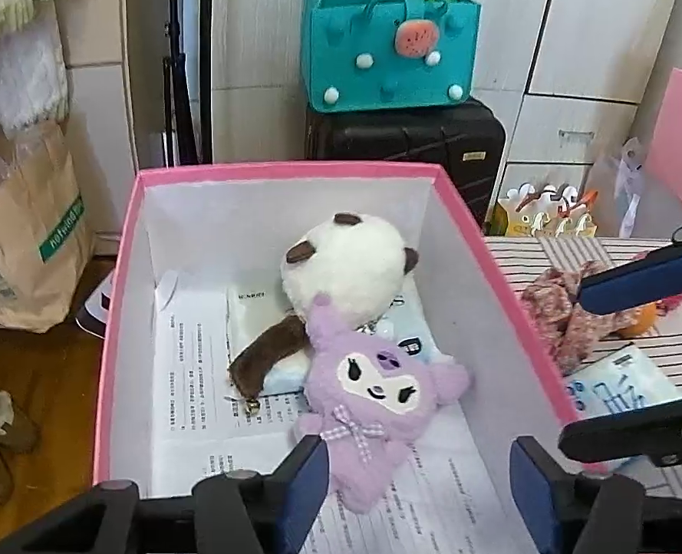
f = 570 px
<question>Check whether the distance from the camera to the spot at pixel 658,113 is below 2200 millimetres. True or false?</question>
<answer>True.</answer>
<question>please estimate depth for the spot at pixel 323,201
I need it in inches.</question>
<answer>Around 15.3 inches.</answer>
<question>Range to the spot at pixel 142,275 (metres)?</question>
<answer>Around 0.352 metres.</answer>
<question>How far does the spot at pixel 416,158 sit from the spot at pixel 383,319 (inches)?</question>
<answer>Around 27.0 inches.</answer>
